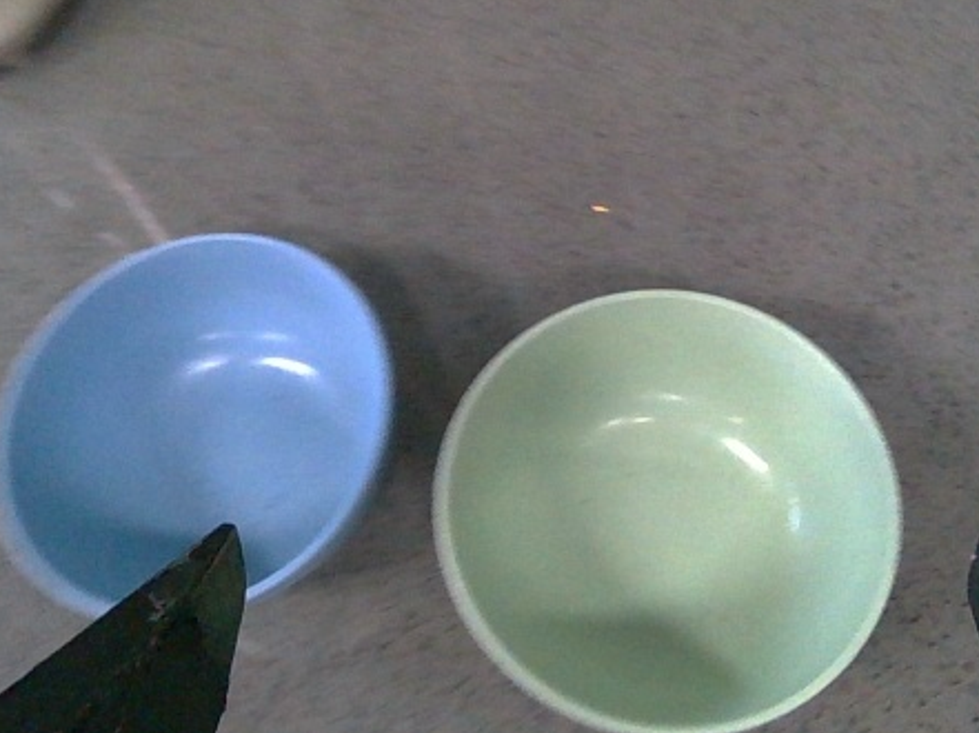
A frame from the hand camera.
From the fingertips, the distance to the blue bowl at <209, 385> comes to 10.9 inches.
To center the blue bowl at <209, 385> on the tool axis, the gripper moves 5.0 inches left and 4.5 inches down.
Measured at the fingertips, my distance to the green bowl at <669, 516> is 8.8 inches.
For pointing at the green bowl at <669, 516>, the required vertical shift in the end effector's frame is down.
